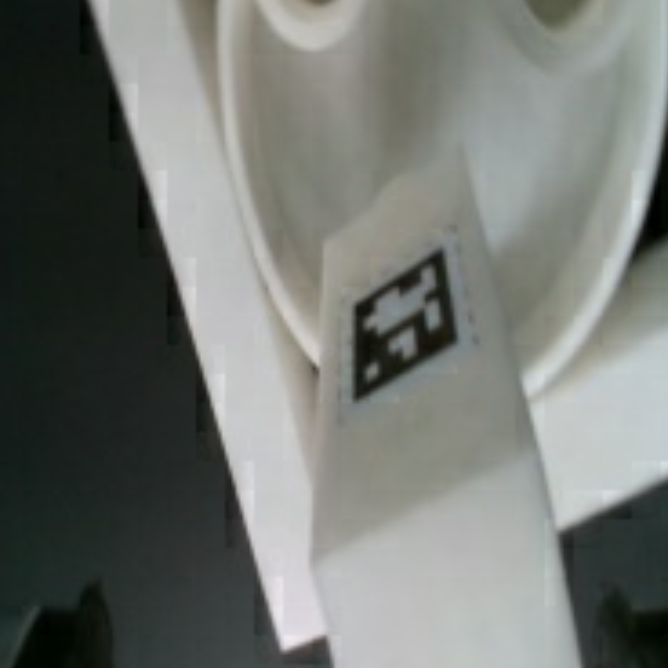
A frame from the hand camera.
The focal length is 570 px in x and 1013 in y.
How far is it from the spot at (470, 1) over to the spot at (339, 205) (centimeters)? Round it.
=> 4cm
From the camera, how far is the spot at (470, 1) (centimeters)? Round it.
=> 15cm
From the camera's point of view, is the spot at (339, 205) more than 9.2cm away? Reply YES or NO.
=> YES
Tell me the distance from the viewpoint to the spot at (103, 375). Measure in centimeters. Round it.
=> 19cm
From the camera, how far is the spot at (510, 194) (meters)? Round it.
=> 0.16m
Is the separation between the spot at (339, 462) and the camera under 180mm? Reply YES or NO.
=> YES
